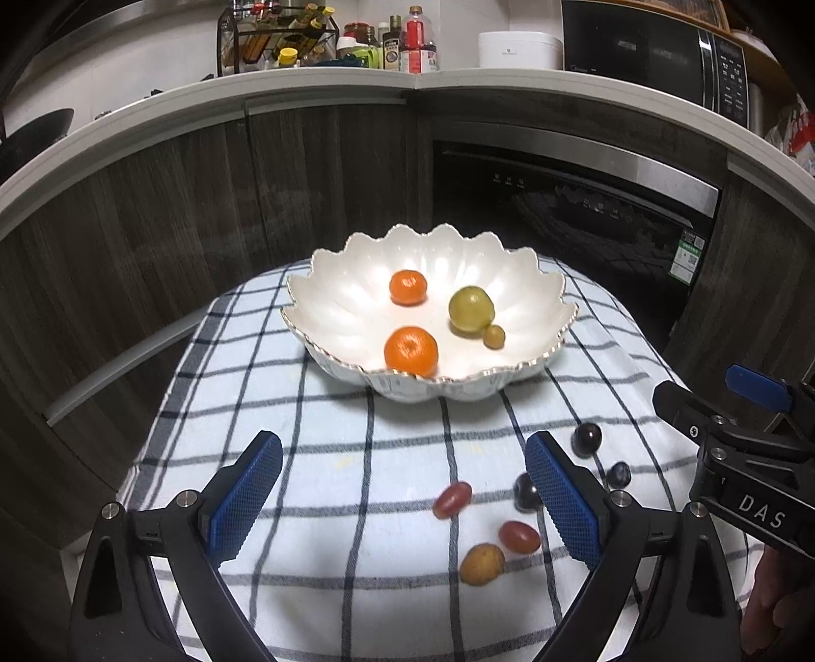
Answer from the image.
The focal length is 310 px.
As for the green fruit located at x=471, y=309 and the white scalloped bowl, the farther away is the white scalloped bowl.
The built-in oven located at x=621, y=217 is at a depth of 39.8 centimetres.
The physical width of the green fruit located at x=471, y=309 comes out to 4.4 centimetres.
